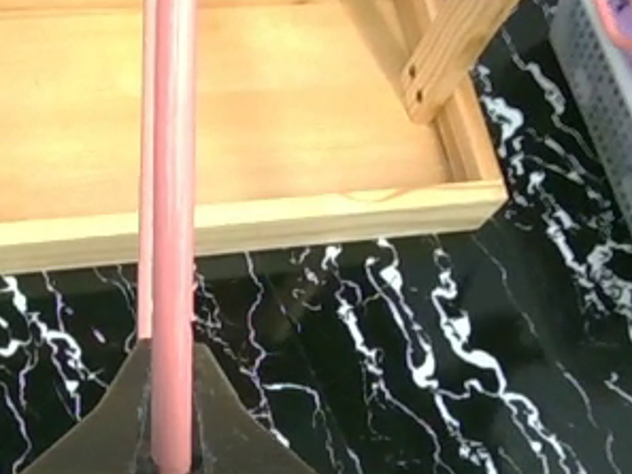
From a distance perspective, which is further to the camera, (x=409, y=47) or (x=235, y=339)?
(x=409, y=47)

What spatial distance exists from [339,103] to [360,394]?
0.238 m

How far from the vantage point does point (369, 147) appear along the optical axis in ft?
2.210

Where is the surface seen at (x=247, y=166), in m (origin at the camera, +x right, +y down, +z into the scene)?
(-0.053, -0.054, 0.640)

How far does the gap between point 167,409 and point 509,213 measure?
61.1 centimetres

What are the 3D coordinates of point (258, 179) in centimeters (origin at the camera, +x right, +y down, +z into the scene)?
(-4.5, -4.4, 63.7)

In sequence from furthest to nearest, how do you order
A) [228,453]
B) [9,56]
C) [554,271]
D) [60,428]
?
[554,271] → [9,56] → [60,428] → [228,453]

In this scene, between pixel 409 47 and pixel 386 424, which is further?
pixel 409 47

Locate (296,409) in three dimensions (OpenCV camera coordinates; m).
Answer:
(-0.014, 0.119, 0.577)

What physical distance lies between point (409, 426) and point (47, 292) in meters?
0.271

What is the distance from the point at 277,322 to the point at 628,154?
0.978 feet

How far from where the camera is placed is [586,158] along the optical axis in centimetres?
72.9

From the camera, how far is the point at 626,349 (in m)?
0.662

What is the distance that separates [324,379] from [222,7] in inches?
12.64

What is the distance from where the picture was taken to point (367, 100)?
0.692 m

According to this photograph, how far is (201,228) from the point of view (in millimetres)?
561

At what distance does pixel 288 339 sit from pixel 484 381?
0.146 m

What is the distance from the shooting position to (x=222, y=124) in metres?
0.649

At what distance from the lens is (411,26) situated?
722 millimetres

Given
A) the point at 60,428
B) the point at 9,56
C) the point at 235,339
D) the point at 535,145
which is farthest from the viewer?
the point at 535,145

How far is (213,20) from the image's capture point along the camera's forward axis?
0.689 meters

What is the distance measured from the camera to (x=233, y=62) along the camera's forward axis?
2.217 ft

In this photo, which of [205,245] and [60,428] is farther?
[205,245]
